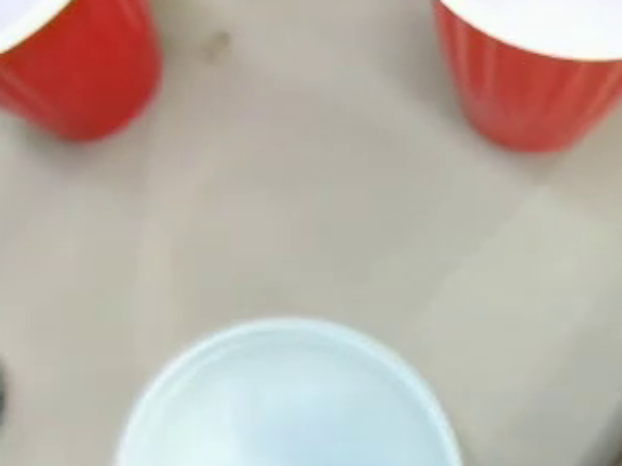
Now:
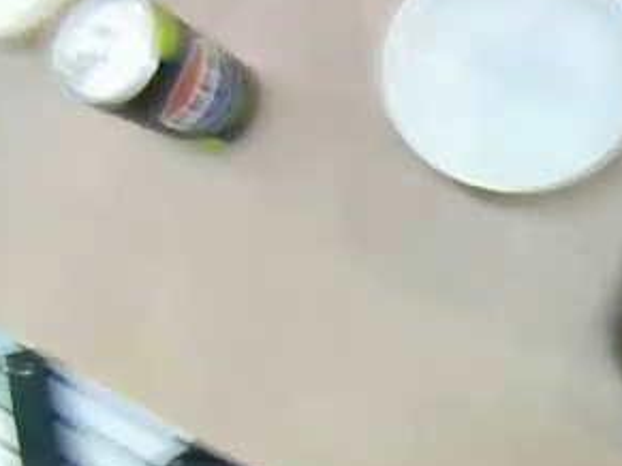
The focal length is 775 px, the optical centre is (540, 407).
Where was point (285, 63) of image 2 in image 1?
[40, 368]
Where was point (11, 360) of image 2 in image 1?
out of view
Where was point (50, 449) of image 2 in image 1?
out of view
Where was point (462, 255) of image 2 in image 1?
out of view
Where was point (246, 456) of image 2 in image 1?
out of view
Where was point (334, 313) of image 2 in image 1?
out of view
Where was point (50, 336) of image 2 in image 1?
out of view
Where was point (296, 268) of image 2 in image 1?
out of view
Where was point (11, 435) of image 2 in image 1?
out of view
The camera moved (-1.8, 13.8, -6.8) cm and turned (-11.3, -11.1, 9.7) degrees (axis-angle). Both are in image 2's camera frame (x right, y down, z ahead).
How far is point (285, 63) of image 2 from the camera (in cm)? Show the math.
Same point in image 1: (40, 368)
Lens distortion: too large to triangulate
Estimated depth ≈ 36.4 cm
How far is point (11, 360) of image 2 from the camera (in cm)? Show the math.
Same point in image 1: out of view, so can't triangulate
Estimated depth ≈ 53.2 cm
